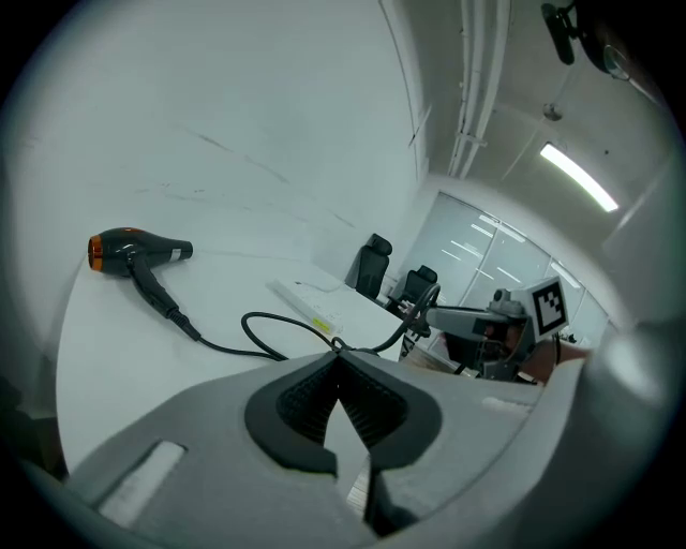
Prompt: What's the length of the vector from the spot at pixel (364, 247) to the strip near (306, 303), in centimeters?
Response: about 120.1 cm

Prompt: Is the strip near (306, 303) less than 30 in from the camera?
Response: yes

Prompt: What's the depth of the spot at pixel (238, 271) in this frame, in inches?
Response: about 16.7 in

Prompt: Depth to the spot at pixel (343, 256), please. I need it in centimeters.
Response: about 126.8 cm

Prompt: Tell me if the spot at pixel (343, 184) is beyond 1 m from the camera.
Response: no

